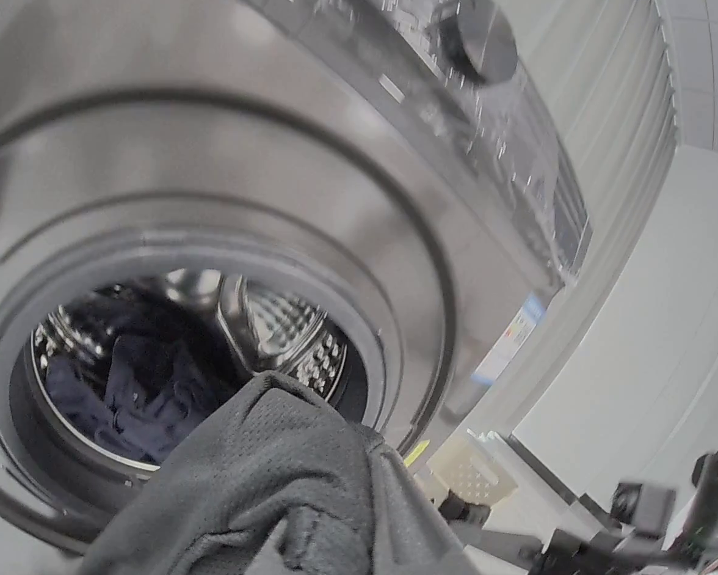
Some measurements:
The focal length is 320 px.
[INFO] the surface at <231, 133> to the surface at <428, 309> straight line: 19 centimeters.
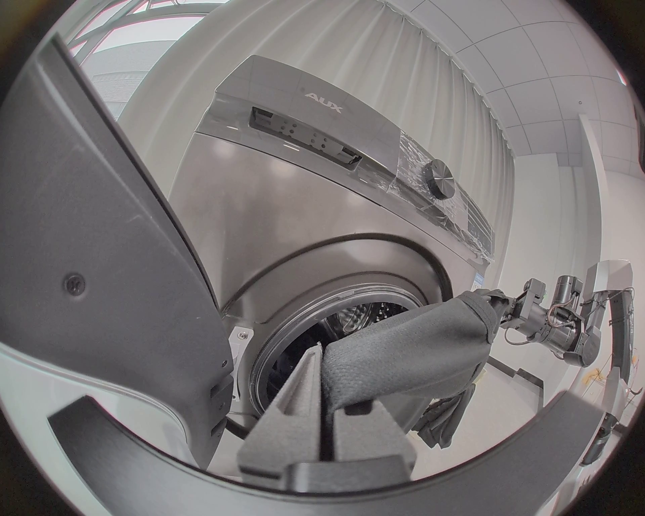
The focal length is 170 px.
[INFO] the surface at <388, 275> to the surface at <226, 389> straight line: 24 centimeters.
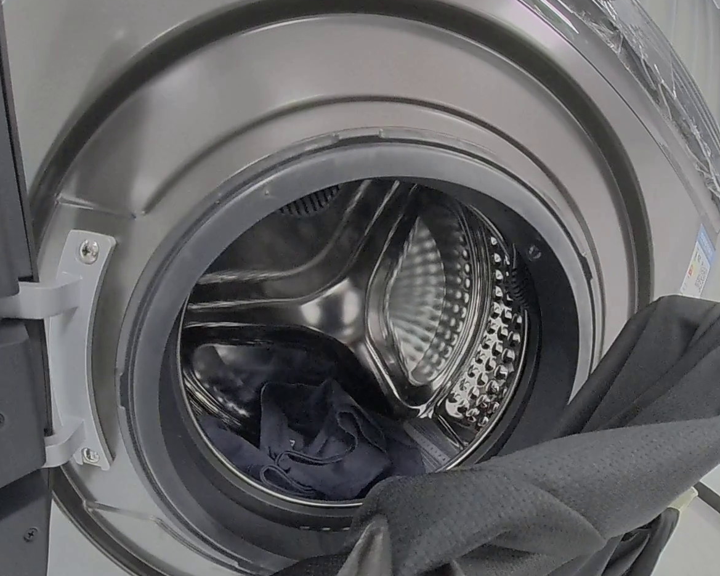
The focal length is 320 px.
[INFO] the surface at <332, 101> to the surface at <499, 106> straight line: 9 centimeters.
